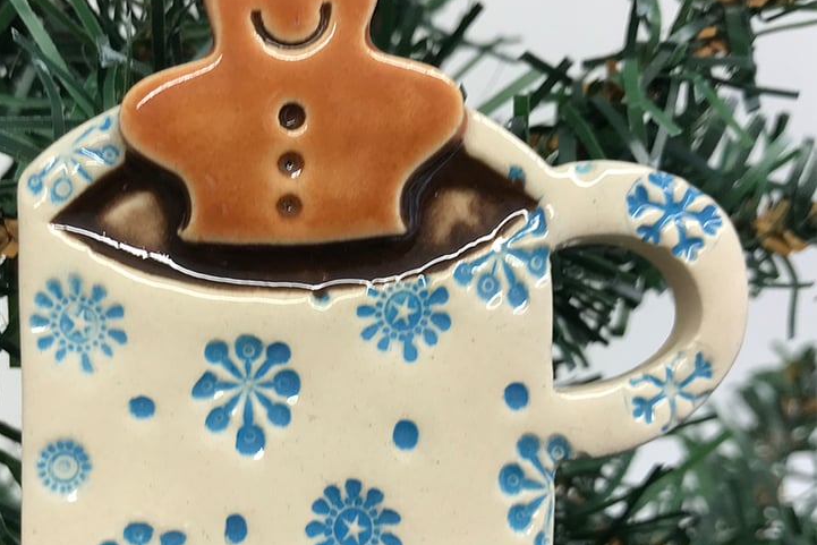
measured depth of the ceramic ornament seen at (318,365) (inches) = 5.8
the surface at (542,211) z distance from camera (inches) = 5.9
distance from camera to the orange glazed gingerbread seen at (294,88) (inches) = 5.7
the mug handle seen at (686,273) → the ceramic ornament seen at (318,365) length (inches) = 1.6
the orange glazed gingerbread seen at (294,88) to the surface at (520,322) straight line (inches) = 1.4
the surface at (542,211) distance from the surface at (616,401) (inches) = 0.9
